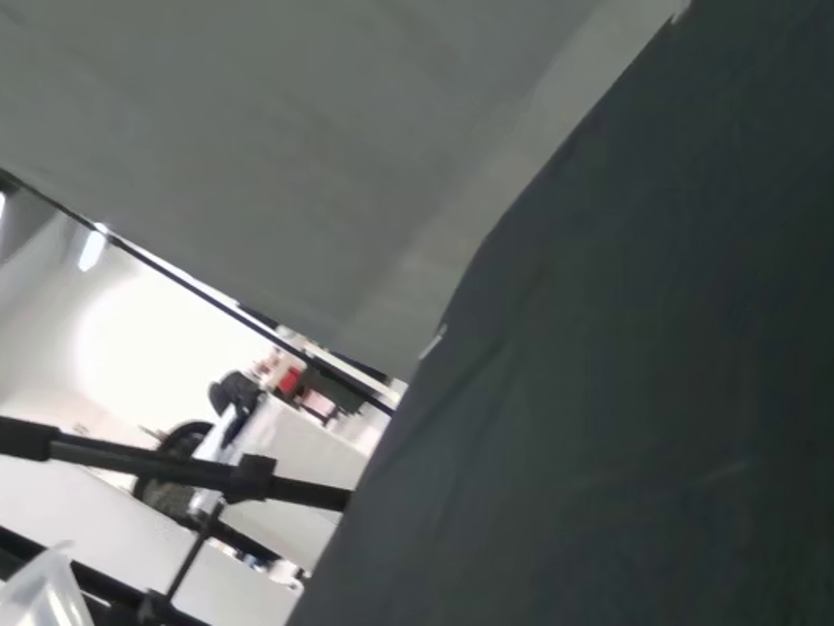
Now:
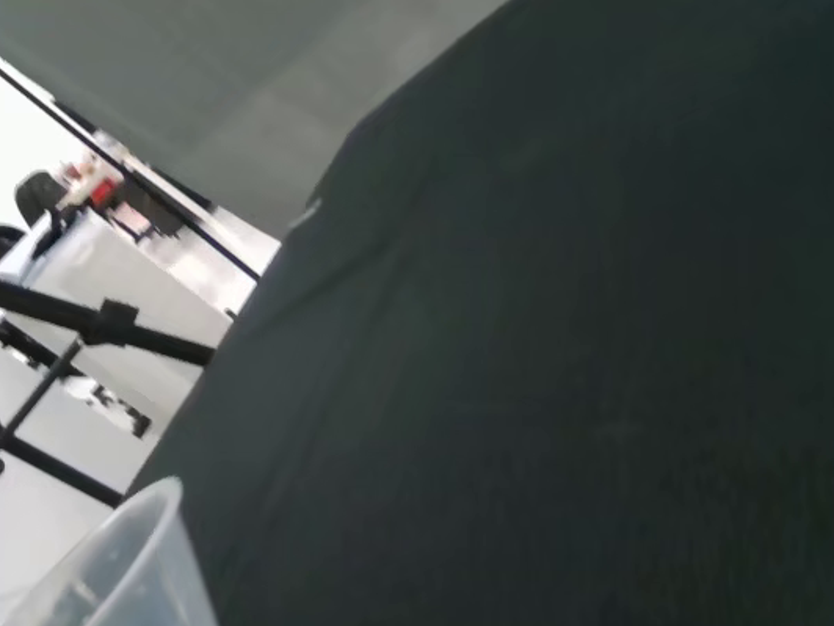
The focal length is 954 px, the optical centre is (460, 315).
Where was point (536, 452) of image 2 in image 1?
[644, 512]
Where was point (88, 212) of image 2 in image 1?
[268, 397]
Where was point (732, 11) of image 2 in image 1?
[818, 9]
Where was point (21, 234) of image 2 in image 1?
[210, 426]
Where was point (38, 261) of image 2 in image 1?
[226, 449]
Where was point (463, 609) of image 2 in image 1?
out of view
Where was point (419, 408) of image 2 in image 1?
[526, 496]
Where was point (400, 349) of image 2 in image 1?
[510, 440]
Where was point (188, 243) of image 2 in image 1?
[370, 417]
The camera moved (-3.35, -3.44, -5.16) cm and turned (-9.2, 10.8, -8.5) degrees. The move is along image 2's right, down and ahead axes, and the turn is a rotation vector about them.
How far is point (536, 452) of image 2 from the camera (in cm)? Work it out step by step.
Match in image 1: (644, 512)
Lens distortion: small
Corrected for the turn = (644, 512) rotated by (9.2, -10.8, 8.5) degrees = (442, 365)
Parallax in x = 442 - 536 = -94 px
Pixels from centre = 442 - 460 = -18 px
Depth = (focal length × move right - pixels from centre × move ahead) / parallax = (954 × (-3.35) - (-18) × (-5.16)) / (-94) = (-3195.9 - 92.88) / (-94) = -3288.78 / (-94) = 35.0 cm
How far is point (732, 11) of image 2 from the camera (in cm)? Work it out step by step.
Match in image 1: (818, 9)
Lens distortion: small
Corrected for the turn = (818, 9) rotated by (9.2, -10.8, 8.5) degrees = (692, -102)
Parallax in y = -102 - 11 = -113 px
Pixels from centre = -102 - 315 = -417 px
Depth = (focal length × move down - pixels from centre × move ahead) / parallax = (954 × (-3.44) - (-417) × (-5.16)) / (-113) = (-3281.76 - 2151.72) / (-113) = -5433.48 / (-113) = 48.1 cm
